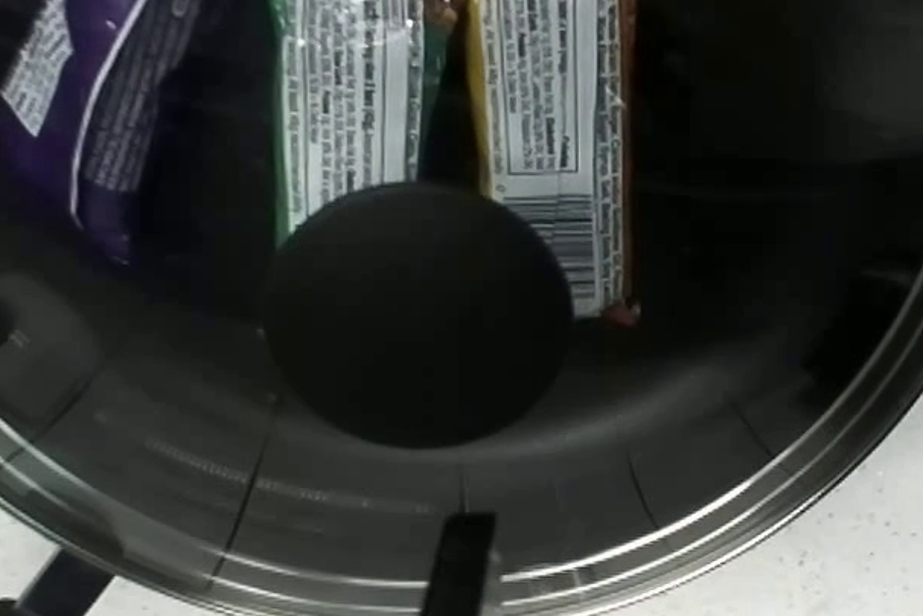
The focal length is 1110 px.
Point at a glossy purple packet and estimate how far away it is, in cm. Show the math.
Position in the image: (75, 109)
Endpoints: (28, 35), (166, 74)
Size in the image = √((166 − 28)² + (74 − 35)²) = 143 px
Physical size ≈ 3.4 cm
Distance = focal length × physical size / size in the image = 1110 × 3.4 / 143 = 26.4 cm
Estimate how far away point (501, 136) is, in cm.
28.0
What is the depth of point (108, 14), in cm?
24.3
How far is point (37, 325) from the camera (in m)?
0.309
